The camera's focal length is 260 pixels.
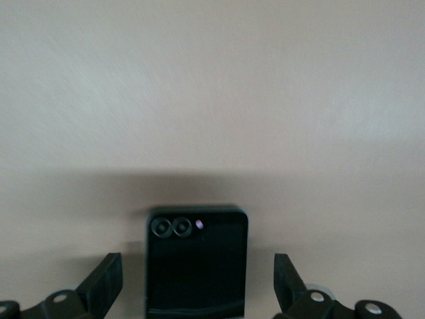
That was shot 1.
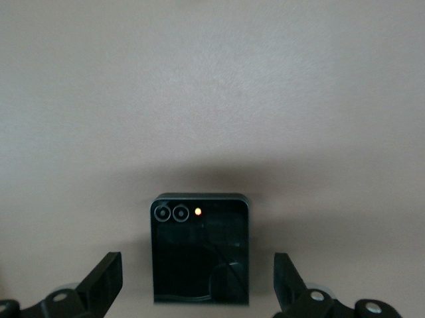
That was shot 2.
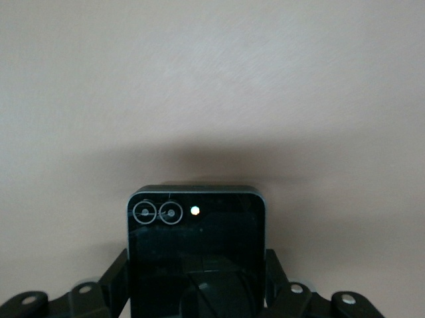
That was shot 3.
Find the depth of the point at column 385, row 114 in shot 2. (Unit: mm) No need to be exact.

175

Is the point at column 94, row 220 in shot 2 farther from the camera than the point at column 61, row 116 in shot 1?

Yes

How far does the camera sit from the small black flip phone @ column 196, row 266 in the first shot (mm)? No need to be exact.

174

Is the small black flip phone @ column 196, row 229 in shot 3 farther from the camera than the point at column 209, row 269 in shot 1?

No

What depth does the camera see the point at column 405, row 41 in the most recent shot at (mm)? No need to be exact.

141

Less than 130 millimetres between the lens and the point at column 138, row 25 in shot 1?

No

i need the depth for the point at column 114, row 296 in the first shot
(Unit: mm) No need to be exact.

140

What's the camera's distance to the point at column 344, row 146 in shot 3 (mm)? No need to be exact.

152

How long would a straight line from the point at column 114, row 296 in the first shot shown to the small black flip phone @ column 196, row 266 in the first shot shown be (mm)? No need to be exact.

55

